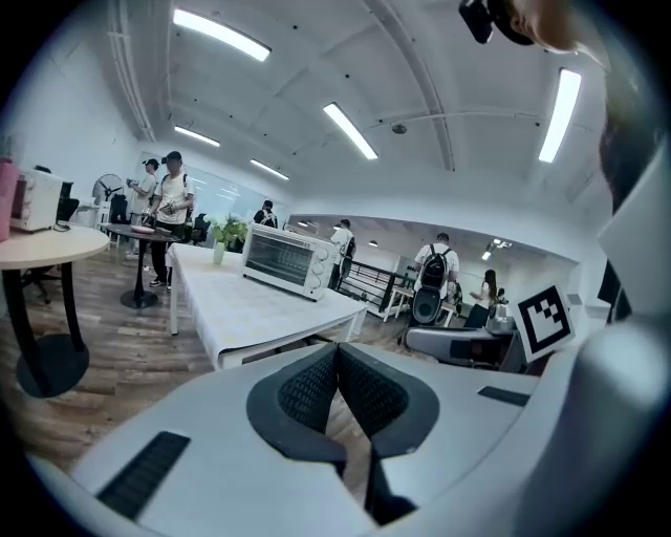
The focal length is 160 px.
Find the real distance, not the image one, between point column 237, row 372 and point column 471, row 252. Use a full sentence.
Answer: The straight-line distance between point column 237, row 372 and point column 471, row 252 is 546 centimetres.
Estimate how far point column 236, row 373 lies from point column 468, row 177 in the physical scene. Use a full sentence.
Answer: The distance from point column 468, row 177 to point column 236, row 373 is 451 centimetres.
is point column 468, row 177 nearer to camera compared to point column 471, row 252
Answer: yep
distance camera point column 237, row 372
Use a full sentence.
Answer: From the lens, point column 237, row 372 is about 6 centimetres away.
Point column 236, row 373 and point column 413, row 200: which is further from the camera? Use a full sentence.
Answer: Of point column 236, row 373 and point column 413, row 200, the more remote from the camera is point column 413, row 200.
